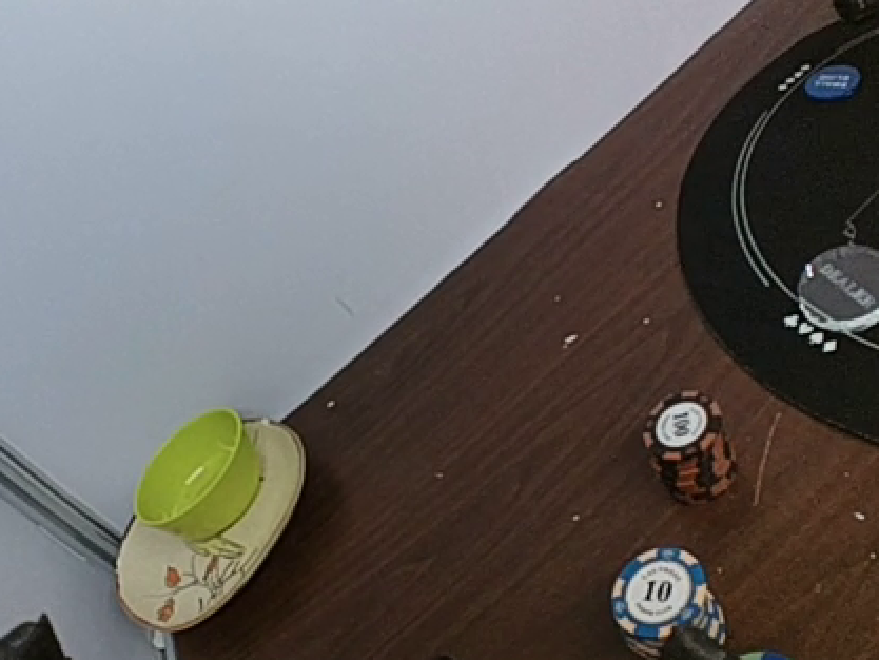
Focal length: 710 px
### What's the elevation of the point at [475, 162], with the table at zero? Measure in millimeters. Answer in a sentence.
Its height is 59 millimetres.

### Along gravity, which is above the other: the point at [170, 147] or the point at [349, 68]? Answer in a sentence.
The point at [170, 147] is higher.

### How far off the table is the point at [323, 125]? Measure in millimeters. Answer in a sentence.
It's 172 millimetres up.

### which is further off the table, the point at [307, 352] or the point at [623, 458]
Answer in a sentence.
It's the point at [307, 352].

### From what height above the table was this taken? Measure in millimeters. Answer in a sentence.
The camera is at 312 millimetres.

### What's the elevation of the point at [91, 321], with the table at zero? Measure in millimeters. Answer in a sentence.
It's 177 millimetres up.

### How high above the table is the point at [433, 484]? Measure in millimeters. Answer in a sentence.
Its height is 0 millimetres.

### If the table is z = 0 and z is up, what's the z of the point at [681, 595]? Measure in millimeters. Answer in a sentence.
Its height is 52 millimetres.

